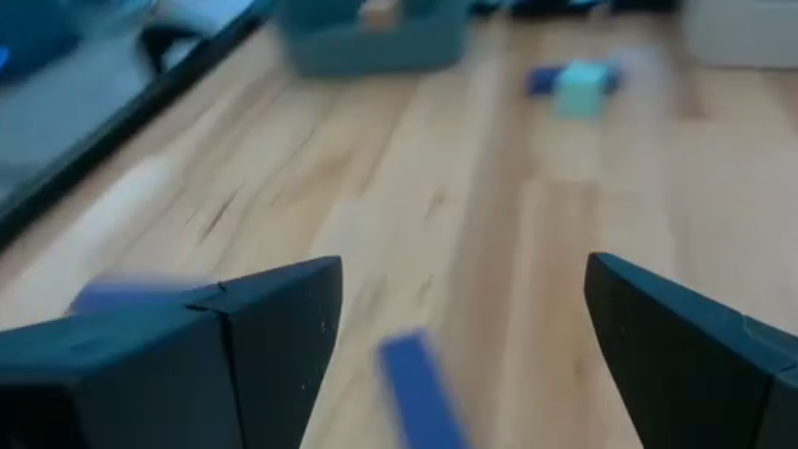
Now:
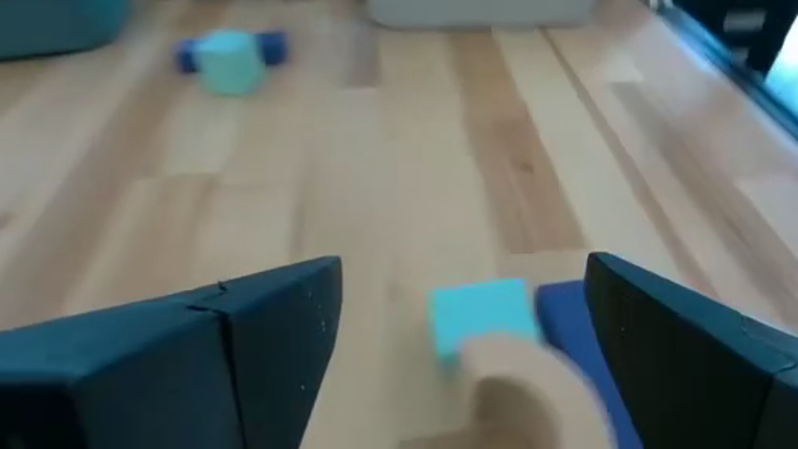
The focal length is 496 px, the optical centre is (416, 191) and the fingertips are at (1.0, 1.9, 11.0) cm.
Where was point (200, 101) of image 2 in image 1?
[552, 121]
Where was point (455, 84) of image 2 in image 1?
[788, 123]
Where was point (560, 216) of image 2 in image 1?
out of view
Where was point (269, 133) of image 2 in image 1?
[624, 154]
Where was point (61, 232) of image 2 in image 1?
[487, 217]
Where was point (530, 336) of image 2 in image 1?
out of view
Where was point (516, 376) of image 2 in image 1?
out of view
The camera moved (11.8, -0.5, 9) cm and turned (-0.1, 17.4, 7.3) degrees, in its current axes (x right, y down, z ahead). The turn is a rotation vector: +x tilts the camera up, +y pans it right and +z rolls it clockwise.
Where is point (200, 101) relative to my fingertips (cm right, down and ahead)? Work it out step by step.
In image 1: (552, 121)
Lens distortion: small
With the camera's turn undone = (552, 121) rotated by (0.1, -17.4, -7.3) degrees = (389, 116)
Disparity in x = 389 − 200 = 189 px
Pixels from centre = 389 − 416 = -27 px
Depth = (focal length × move right − pixels from centre × move ahead) ÷ disparity = (496 × 11.8 − (-27) × 9) ÷ 189 = (5852.8 − (-243)) ÷ 189 = 6095.8 ÷ 189 = 32.3 cm
Right of the camera = (x − centre x) × depth ÷ focal length = (200 − 416) × 32.3 ÷ 496 = -14.1 cm
Down from the camera = (y − centre y) × depth ÷ focal length = (101 − 191) × 32.3 ÷ 496 = -5.9 cm
From the fingertips = (right, down, depth) − fingertips = (-14.1, -5.9, 32.3) − (1.0, 1.9, 11.0) = (-15.1, -7.8, 21.3) cm
Would the fingertips close on that exact spot? no
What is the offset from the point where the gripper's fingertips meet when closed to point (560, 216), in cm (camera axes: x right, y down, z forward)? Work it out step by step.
In image 1: out of view, so can't triangulate
Estimated depth ≈ 23.5 cm
Right of the camera = (x − centre x) × depth ÷ focal length = (560 − 416) × 23.5 ÷ 496 = 6.8 cm
Down from the camera = (y − centre y) × depth ÷ focal length = (216 − 191) × 23.5 ÷ 496 = 1.2 cm
From the fingertips = (right, down, depth) − fingertips = (6.8, 1.2, 23.5) − (1.0, 1.9, 11.0) = (5.8, -0.7, 12.5) cm
Would the fingertips close on that exact spot? no
